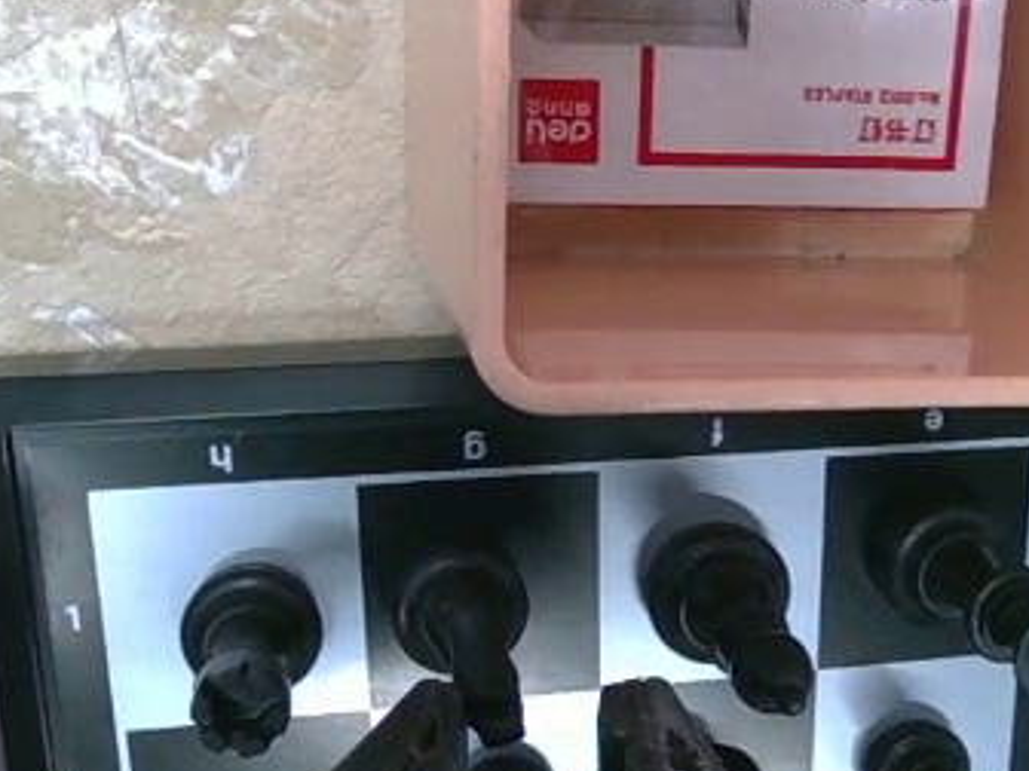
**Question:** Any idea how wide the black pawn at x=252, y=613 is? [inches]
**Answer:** about 0.6 in

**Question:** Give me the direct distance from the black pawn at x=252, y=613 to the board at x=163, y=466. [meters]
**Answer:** about 0.021 m

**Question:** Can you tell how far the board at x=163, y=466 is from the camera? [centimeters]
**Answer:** about 16.2 cm

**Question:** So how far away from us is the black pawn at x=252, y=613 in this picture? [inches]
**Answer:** about 6.3 in

